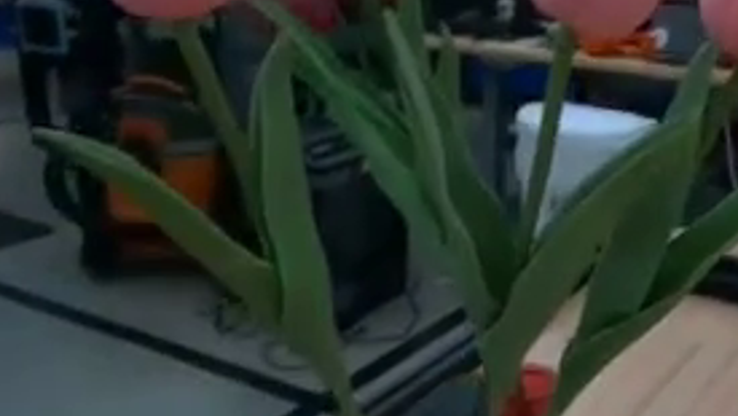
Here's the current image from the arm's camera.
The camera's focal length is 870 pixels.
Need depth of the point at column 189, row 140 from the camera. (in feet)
9.7 feet
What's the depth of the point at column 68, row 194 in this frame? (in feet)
10.5 feet
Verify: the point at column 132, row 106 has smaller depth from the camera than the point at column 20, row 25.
yes
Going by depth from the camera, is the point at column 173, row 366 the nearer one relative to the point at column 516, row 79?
yes
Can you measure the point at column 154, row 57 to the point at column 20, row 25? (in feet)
2.2 feet
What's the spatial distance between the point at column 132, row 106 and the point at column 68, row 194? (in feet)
1.3 feet
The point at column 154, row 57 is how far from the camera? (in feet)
12.4 feet
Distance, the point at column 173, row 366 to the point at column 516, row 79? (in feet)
6.0 feet
